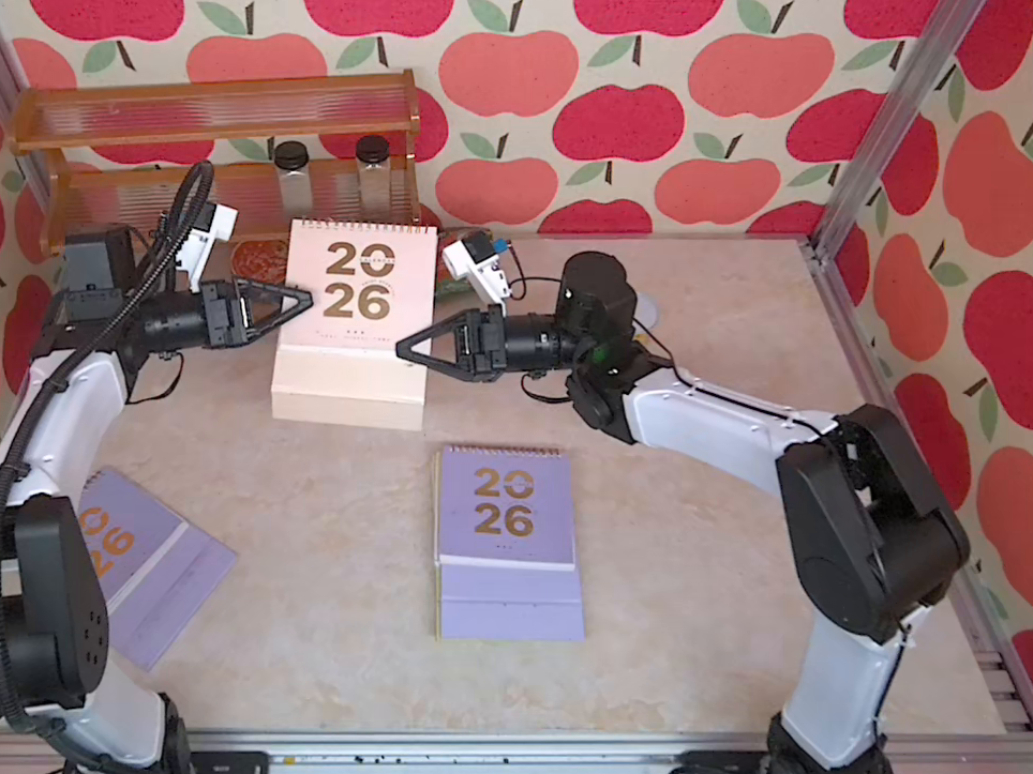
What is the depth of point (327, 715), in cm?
80.0
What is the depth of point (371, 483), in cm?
96.9
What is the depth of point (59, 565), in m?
0.451
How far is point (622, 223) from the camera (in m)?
1.253
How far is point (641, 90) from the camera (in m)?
1.077
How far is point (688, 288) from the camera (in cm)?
116.4
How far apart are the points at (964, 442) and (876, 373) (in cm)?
18.4
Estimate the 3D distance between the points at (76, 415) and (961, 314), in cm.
100.4
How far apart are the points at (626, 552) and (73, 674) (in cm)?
64.9
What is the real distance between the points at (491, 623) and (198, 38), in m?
0.791
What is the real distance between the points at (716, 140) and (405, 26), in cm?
48.3
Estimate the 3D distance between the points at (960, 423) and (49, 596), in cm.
102.4
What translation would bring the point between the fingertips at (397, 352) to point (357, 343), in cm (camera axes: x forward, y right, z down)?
0.2, -3.9, -0.9
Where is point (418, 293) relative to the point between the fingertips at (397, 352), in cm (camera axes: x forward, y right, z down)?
1.6, 2.1, -5.8
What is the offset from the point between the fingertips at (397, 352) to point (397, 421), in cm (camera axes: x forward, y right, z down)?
0.6, 0.0, 6.8
